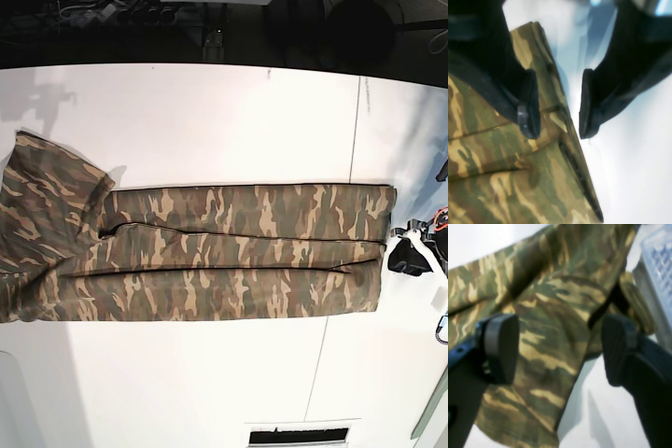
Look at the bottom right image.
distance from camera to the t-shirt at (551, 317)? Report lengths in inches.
9.0 in
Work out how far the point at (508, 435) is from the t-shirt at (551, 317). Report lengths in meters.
0.161 m
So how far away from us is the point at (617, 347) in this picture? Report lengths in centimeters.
8.7 cm
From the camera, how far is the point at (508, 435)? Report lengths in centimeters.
21.5 cm
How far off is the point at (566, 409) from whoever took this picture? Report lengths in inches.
8.1 in
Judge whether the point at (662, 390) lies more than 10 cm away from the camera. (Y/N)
N
